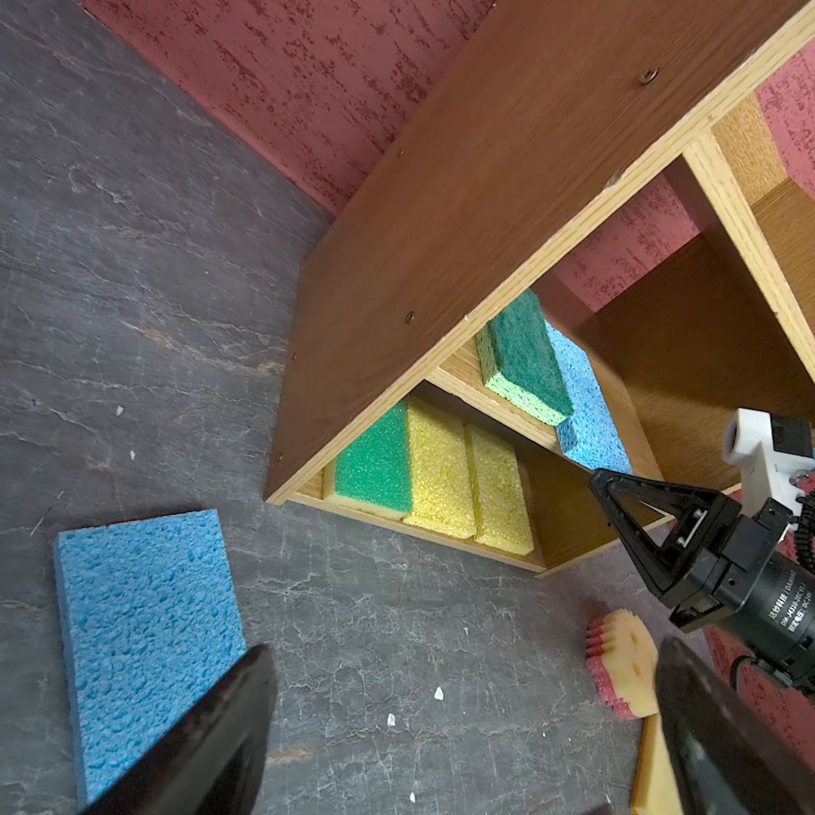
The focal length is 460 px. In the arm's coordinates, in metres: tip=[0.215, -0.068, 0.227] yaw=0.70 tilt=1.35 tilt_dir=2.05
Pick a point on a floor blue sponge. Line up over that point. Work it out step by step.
Floor blue sponge: pixel (143, 636)
Where the gripper would land: (112, 803)
Error right in the picture ~ -0.018 m (measured in the arm's xy plane; from this camera angle, the point appears right of the landing spot)
Error up in the picture ~ 0.060 m
Picture right, in the arm's axes = (cos(yaw), sin(yaw)) = (cos(0.70), sin(0.70)) = (0.765, 0.644)
Picture up, in the arm's axes = (-sin(yaw), cos(yaw)) = (-0.644, 0.765)
Move = error right * picture right + error up * picture up = -0.018 * (0.765, 0.644) + 0.060 * (-0.644, 0.765) = (-0.052, 0.034) m
Goal = tip + move = (0.215, -0.068) + (-0.052, 0.034) = (0.163, -0.034) m
Distance to move = sqrt((-0.052)**2 + 0.034**2) = 0.062 m
Already lined up (within 0.02 m)? 0.062 >= 0.02, so no
